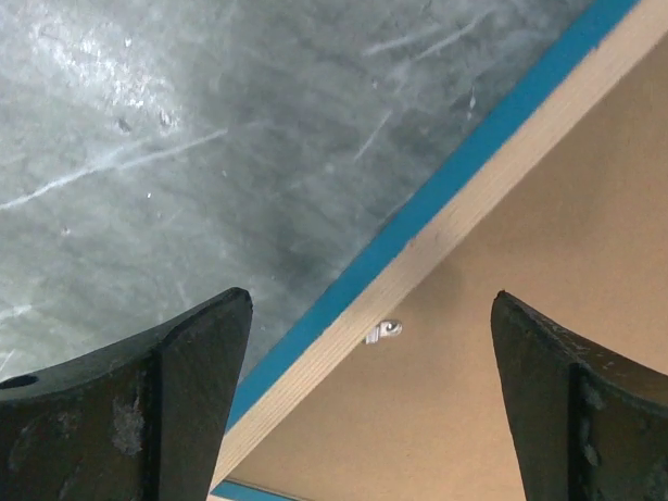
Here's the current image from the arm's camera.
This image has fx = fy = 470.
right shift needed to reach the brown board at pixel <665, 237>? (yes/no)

yes

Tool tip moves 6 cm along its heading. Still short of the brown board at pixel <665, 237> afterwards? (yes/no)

no

